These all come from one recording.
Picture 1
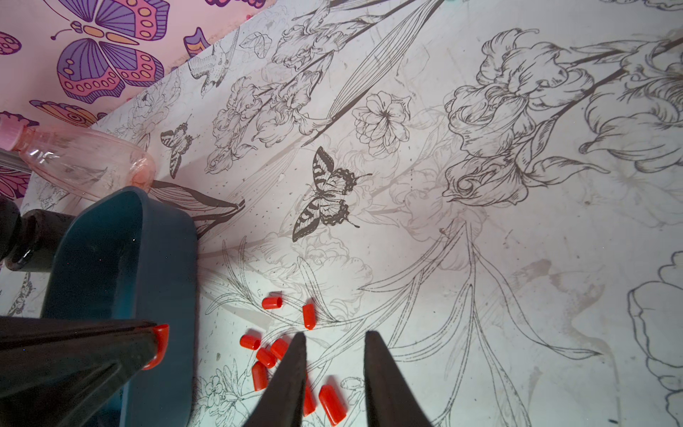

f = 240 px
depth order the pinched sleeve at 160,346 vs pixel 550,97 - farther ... pixel 550,97
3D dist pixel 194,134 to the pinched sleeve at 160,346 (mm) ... 291
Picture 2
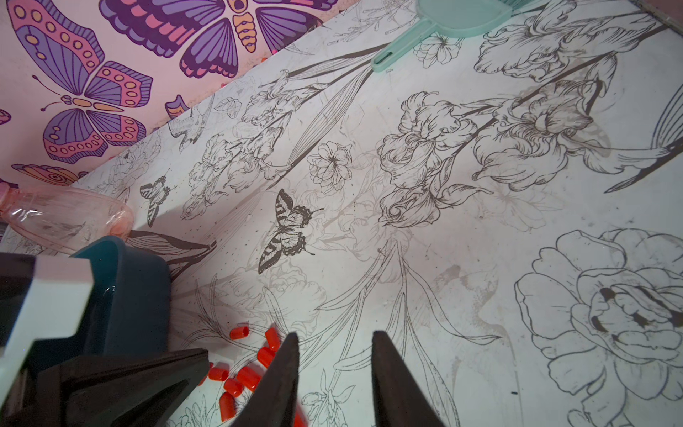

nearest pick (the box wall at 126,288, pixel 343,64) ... box wall at 126,288
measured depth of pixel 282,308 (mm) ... 229
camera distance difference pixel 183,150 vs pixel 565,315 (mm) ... 245
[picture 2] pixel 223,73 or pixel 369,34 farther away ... pixel 223,73
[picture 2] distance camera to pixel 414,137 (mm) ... 240
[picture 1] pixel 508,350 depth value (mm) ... 146
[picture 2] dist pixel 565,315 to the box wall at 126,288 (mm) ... 361
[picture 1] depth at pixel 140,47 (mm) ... 411
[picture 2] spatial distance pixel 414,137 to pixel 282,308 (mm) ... 203
